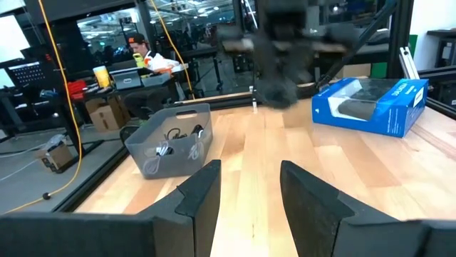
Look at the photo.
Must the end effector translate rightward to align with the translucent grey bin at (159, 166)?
no

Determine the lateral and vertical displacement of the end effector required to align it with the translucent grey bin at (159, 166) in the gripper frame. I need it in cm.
The gripper should go 14.5 cm to the left and 15.7 cm down.

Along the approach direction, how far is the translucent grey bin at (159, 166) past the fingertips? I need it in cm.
Close to 28.9 cm.

